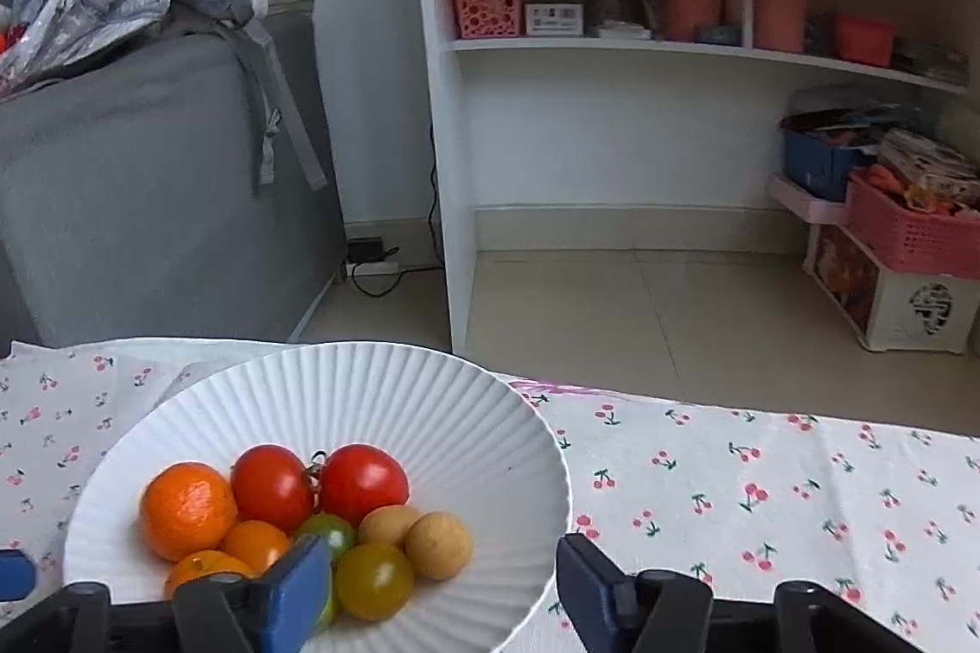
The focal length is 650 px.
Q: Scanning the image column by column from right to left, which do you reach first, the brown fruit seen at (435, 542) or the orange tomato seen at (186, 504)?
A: the brown fruit
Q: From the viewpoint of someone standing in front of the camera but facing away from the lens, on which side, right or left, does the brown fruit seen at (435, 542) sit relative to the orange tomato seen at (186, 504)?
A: right
